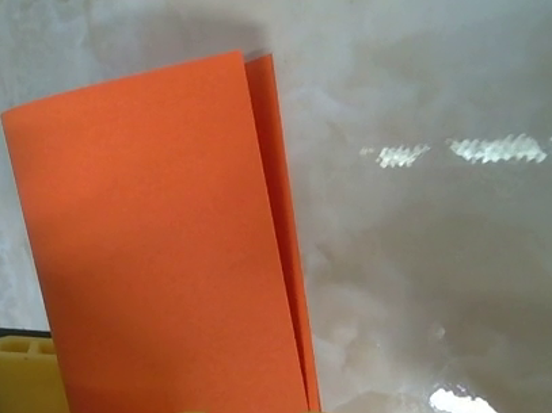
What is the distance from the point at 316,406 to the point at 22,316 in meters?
0.245

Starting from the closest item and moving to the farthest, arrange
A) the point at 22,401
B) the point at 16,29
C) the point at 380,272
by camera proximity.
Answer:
the point at 380,272 → the point at 22,401 → the point at 16,29

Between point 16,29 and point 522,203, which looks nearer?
point 522,203

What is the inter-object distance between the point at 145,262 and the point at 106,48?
88 millimetres

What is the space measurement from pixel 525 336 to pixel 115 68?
140 millimetres

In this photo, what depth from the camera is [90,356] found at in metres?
0.121

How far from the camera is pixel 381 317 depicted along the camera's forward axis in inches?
4.22

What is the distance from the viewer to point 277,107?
4.68 inches

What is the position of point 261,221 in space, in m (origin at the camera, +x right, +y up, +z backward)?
(-0.003, -0.003, -0.117)

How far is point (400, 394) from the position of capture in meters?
0.107

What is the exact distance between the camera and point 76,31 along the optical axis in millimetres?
186

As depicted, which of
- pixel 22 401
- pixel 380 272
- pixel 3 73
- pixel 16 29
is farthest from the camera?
pixel 3 73

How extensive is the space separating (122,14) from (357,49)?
9.0 centimetres

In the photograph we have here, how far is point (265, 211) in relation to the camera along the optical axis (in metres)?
0.117

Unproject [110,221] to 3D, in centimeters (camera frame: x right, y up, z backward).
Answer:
(-3.7, -0.3, -11.8)

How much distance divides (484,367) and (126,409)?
0.080m

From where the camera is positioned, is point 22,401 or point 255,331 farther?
point 22,401

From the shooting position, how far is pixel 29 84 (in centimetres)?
23.0

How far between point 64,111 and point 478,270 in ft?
0.299

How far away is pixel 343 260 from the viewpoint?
11.2 cm

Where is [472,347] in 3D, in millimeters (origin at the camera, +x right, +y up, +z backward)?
(34, -25, -93)

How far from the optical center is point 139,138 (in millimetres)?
116
